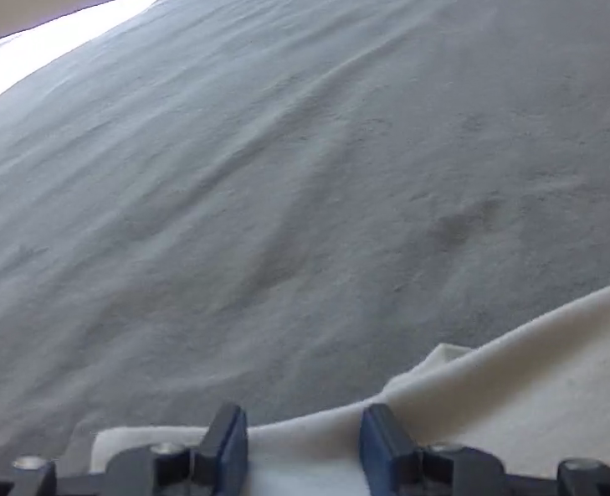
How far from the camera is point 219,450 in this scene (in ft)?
0.38

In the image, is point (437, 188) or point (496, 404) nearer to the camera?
point (496, 404)

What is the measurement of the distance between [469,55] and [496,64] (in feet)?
0.10

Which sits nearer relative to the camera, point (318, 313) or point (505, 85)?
point (318, 313)

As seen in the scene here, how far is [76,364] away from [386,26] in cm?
43.7

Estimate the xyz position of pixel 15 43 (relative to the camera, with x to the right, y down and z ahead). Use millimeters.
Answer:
(-519, -373, 1000)

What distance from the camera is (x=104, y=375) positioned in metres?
0.21

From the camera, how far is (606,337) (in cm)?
14.9

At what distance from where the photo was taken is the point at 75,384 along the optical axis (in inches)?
8.17

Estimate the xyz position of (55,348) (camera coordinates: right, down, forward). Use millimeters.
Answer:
(-97, 38, 228)

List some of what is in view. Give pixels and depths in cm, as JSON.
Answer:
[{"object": "grey bed sheet", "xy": [222, 153], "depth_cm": 35.4}]

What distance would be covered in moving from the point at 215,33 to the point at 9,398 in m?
0.53

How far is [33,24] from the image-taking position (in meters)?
2.09

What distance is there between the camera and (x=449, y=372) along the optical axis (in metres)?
0.15

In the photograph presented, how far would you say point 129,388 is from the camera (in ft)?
0.66

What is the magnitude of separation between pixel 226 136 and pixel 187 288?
156 millimetres

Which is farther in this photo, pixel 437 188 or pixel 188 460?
pixel 437 188

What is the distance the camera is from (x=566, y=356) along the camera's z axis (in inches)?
5.86
